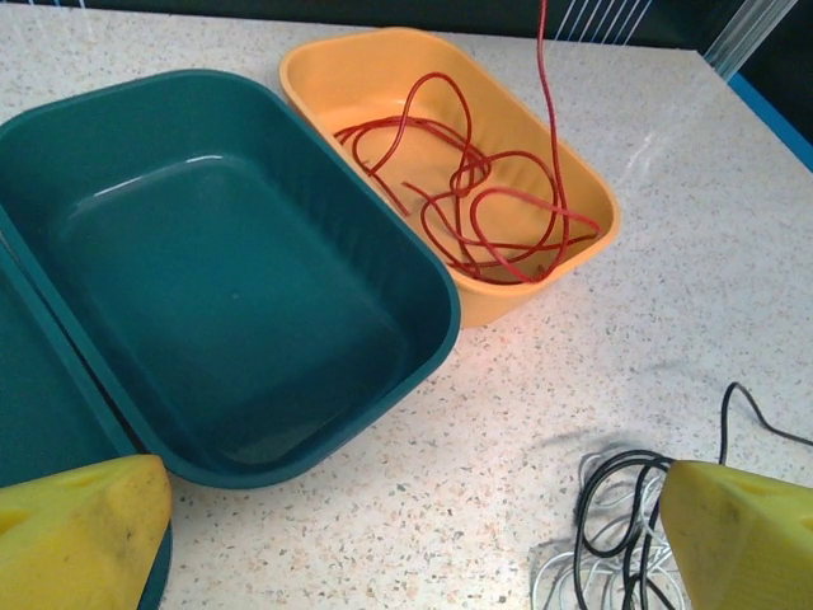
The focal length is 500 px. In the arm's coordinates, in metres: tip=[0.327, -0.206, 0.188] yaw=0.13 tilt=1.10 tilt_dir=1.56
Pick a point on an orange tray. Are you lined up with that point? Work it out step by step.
Orange tray: at (343, 81)
Spot straight below the gripper: (315, 582)
Error right in the picture ≈ -0.024 m, ignoring height (the point only appears right of the landing spot because of the viewpoint)
Error up in the picture ≈ 0.346 m
Picture right, in the arm's axes = (cos(yaw), sin(yaw)) = (cos(0.13), sin(0.13)) = (0.992, 0.130)
Picture up, in the arm's axes = (-sin(yaw), cos(yaw)) = (-0.130, 0.992)
Move = error right × picture right + error up × picture up = -0.024 × (0.992, 0.130) + 0.346 × (-0.130, 0.992) = (-0.069, 0.340) m
Target = tip + move = (0.327, -0.206) + (-0.069, 0.340) = (0.258, 0.134) m
Distance to move = √((-0.069)² + 0.340²) = 0.347 m
Lined up (within 0.02 m)? 0.347 ≥ 0.02, so no
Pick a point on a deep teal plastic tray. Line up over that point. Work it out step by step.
Deep teal plastic tray: at (252, 305)
Spot straight below the gripper: (315, 582)
Error right in the picture ≈ -0.057 m
Error up in the picture ≈ 0.145 m
Picture right, in the arm's axes = (cos(yaw), sin(yaw)) = (cos(0.13), sin(0.13)) = (0.992, 0.130)
Picture up, in the arm's axes = (-sin(yaw), cos(yaw)) = (-0.130, 0.992)
Move = error right × picture right + error up × picture up = -0.057 × (0.992, 0.130) + 0.145 × (-0.130, 0.992) = (-0.075, 0.136) m
Target = tip + move = (0.327, -0.206) + (-0.075, 0.136) = (0.252, -0.070) m
Distance to move = √((-0.075)² + 0.136²) = 0.155 m
Lined up before moving (within 0.02 m)? 0.155 ≥ 0.02, so no
